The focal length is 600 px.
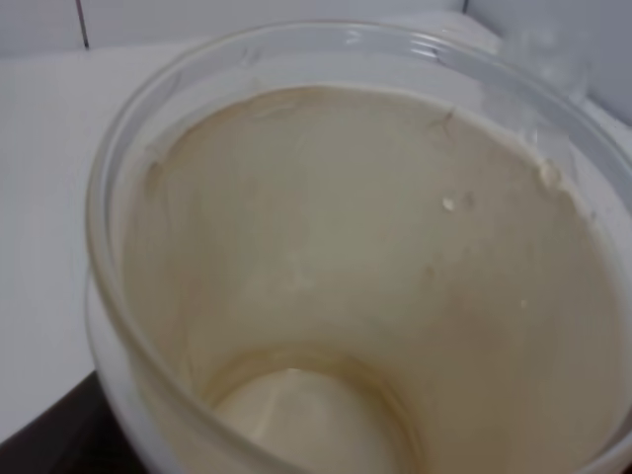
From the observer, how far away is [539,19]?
0.660m

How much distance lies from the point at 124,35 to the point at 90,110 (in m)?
0.120

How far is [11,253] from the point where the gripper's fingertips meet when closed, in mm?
309

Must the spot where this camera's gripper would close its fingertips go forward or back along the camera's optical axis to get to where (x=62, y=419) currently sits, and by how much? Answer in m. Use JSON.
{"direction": "back", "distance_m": 0.035}

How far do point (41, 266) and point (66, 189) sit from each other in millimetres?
79

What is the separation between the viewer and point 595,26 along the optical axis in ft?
1.967

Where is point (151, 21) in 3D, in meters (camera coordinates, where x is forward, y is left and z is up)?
(0.588, 0.161, 0.210)

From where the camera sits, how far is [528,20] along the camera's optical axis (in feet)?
2.214

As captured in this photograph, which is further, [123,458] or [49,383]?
[49,383]

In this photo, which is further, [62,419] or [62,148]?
[62,148]

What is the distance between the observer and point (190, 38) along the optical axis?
615 mm

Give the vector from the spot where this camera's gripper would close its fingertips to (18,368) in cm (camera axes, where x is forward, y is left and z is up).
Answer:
(18.3, 15.2, -3.5)

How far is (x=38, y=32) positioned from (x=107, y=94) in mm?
99

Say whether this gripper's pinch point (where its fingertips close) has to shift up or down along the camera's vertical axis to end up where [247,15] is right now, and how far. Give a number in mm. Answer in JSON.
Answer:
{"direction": "up", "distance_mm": 260}

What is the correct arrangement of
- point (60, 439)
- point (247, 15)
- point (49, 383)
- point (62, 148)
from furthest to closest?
point (247, 15) → point (62, 148) → point (49, 383) → point (60, 439)

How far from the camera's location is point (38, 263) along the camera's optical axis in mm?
362

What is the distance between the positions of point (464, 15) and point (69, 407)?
30.85 inches

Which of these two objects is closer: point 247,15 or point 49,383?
point 49,383

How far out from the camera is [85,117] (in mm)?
496

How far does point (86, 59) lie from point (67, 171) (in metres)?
0.190

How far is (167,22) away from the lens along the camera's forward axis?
0.595 meters

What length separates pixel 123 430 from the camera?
0.097 metres

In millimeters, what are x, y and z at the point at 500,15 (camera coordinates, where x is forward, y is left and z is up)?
(712, -213, 261)

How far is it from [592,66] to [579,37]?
3.5cm

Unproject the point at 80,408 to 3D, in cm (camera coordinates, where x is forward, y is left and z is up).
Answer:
(8.8, 3.4, -2.5)

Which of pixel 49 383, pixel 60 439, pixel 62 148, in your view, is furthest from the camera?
pixel 62 148

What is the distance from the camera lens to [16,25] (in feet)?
1.783
